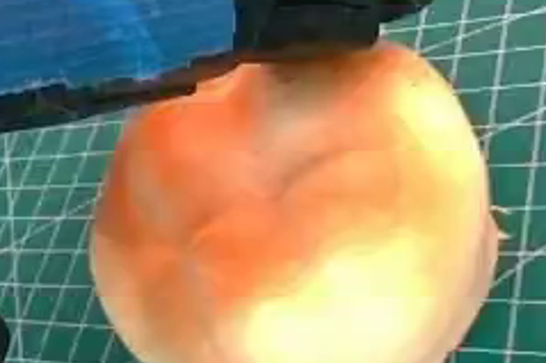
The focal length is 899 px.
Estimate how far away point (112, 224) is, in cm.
15.5
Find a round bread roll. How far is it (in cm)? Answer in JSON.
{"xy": [296, 233], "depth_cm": 13.7}
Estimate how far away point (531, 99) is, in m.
0.18
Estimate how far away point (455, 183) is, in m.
0.14
